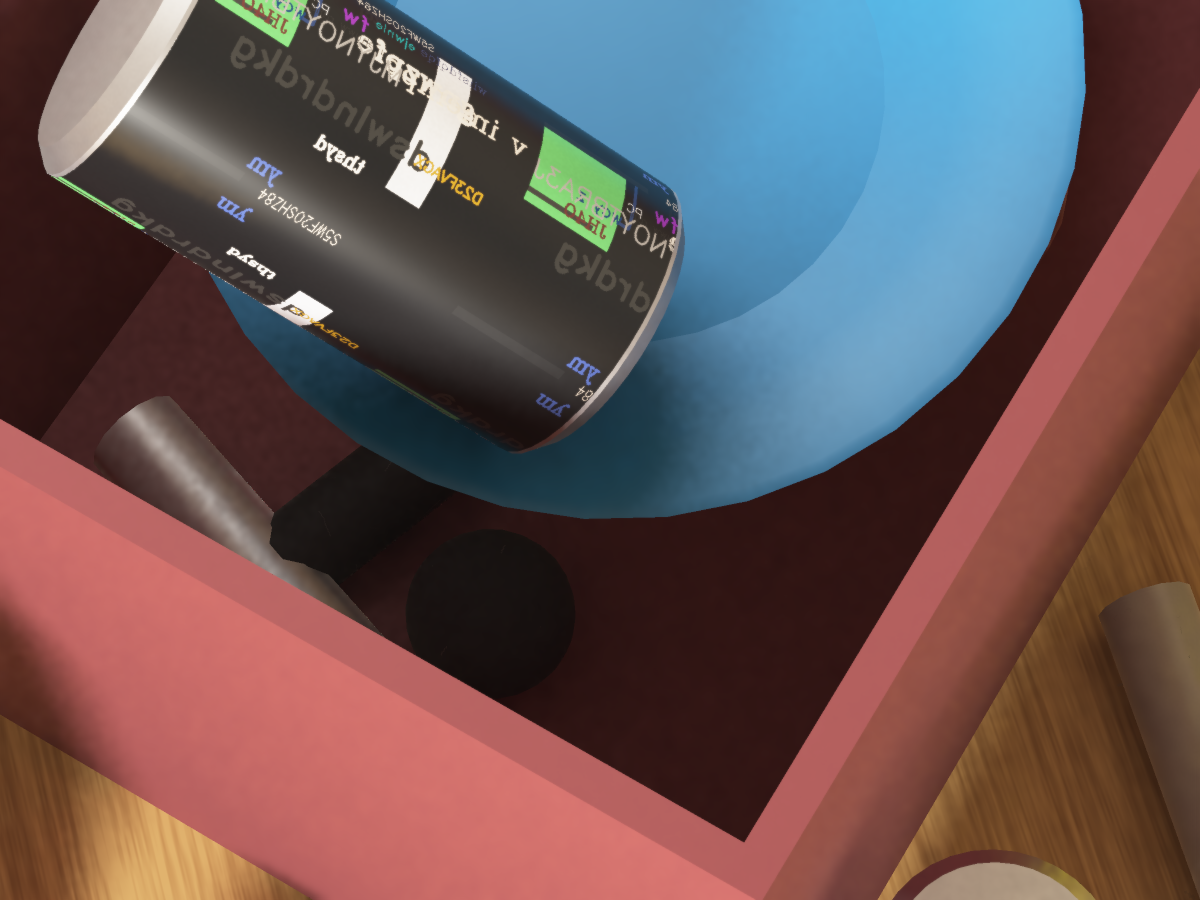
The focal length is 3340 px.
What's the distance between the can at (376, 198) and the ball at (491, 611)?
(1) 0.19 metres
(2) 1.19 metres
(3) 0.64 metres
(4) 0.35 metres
1
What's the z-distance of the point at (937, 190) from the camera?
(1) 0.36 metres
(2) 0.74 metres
2
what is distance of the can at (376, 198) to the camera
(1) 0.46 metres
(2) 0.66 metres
2
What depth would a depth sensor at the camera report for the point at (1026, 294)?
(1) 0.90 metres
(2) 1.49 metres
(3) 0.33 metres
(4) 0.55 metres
1
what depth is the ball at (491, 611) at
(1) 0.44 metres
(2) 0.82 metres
2
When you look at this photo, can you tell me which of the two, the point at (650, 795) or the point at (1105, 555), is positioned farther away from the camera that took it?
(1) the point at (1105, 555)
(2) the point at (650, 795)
1
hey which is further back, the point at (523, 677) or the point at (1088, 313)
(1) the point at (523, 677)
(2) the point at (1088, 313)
1
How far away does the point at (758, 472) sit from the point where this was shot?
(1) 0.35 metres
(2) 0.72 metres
2
